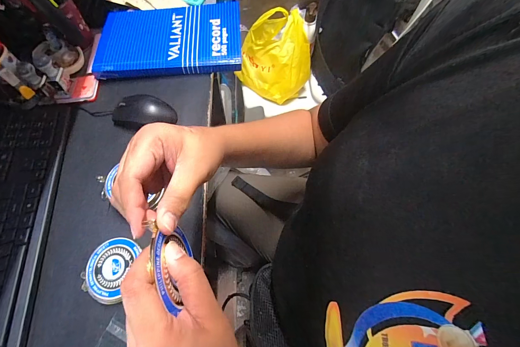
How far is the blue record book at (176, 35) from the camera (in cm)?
53.4
